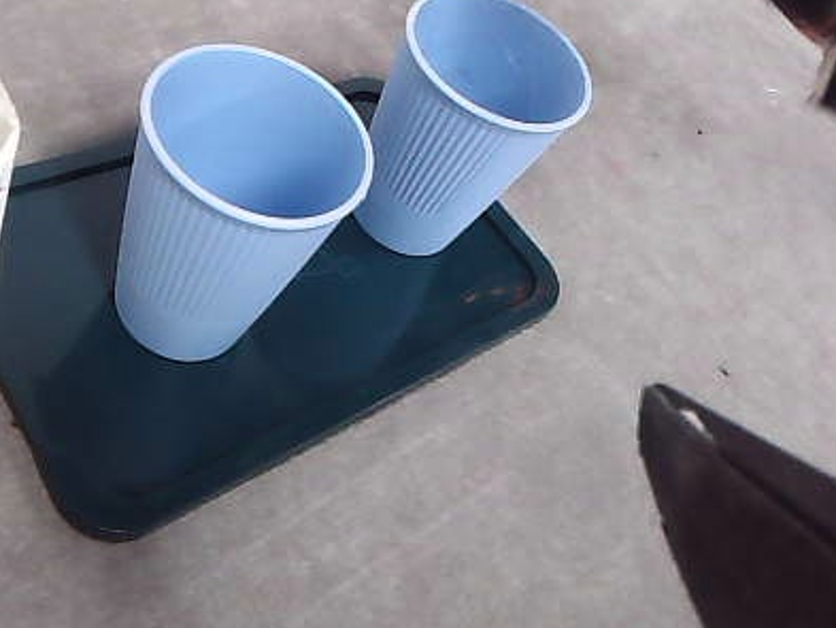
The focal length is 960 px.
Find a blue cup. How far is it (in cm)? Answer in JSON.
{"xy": [254, 158], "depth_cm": 38.4}
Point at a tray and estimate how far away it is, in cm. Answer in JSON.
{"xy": [139, 435], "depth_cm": 36.4}
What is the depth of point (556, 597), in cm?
38.3
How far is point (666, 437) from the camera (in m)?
0.11
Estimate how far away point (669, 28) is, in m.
0.70
